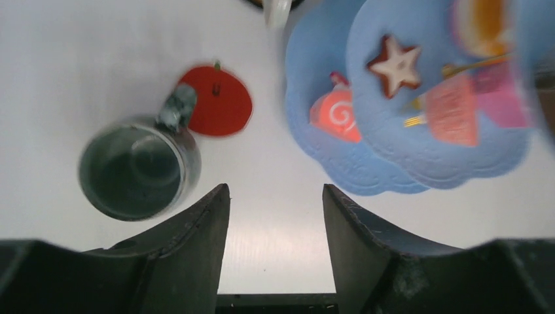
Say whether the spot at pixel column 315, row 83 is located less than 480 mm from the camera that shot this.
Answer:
yep
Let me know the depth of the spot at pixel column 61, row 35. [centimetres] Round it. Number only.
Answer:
28
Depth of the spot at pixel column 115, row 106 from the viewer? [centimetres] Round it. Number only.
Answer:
29
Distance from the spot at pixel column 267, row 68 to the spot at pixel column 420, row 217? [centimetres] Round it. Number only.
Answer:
28
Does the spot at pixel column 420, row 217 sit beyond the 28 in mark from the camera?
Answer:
nope
